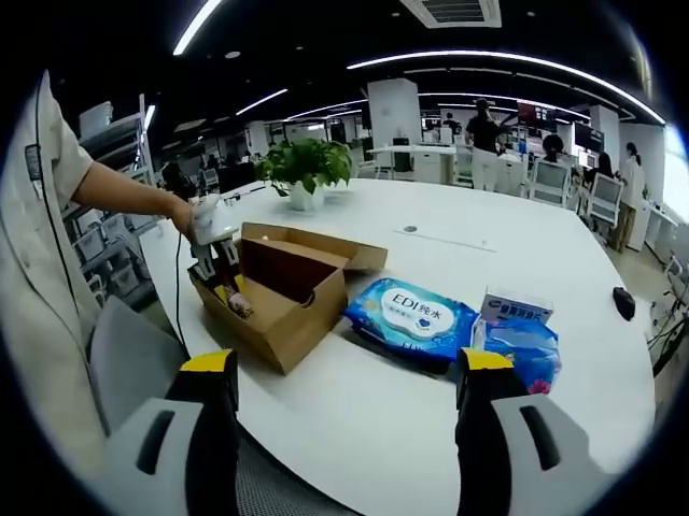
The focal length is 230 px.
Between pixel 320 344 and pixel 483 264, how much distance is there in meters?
0.376

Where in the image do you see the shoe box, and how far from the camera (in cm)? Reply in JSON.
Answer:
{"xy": [282, 292], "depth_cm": 43.4}

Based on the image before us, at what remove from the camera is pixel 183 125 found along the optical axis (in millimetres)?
4135

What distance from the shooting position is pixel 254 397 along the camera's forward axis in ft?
0.792

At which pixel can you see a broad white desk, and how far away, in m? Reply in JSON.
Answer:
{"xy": [409, 430], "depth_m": 0.189}

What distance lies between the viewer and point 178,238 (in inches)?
34.51

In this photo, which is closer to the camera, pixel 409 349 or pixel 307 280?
pixel 409 349

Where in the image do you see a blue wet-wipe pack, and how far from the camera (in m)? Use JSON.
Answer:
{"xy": [411, 314], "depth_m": 0.296}

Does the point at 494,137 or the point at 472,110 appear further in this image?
the point at 472,110

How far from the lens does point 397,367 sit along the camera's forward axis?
0.270 metres

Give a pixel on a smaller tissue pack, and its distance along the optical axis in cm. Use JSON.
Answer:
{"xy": [517, 335], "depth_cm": 20.3}

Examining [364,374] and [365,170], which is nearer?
[364,374]

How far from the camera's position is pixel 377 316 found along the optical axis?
0.297 meters

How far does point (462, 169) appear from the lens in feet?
8.741

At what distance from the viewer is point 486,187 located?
234.5 centimetres

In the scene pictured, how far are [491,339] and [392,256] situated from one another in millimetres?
317

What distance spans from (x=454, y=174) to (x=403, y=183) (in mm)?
2372

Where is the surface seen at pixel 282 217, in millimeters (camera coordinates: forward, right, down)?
(848, -245, -140)

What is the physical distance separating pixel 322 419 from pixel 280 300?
248 millimetres

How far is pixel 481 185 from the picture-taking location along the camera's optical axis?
237.6 cm

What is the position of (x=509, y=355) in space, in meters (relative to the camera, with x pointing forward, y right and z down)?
(0.190, 0.187, 0.116)
